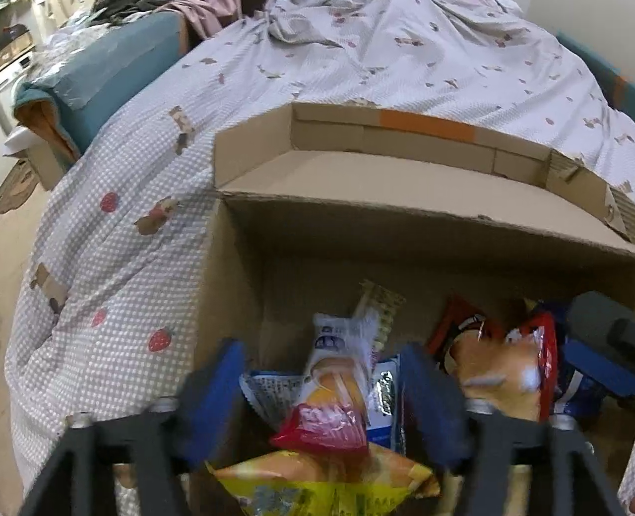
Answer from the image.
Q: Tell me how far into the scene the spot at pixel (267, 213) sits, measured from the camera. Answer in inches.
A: about 5.8 inches
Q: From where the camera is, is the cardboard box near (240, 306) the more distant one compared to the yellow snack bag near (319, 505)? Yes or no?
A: yes
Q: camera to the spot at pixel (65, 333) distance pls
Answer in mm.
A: about 245 millimetres
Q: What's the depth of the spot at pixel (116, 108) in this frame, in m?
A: about 0.327 metres
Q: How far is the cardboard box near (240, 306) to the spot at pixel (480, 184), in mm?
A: about 185 millimetres
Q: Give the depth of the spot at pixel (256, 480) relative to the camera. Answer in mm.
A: about 98 millimetres
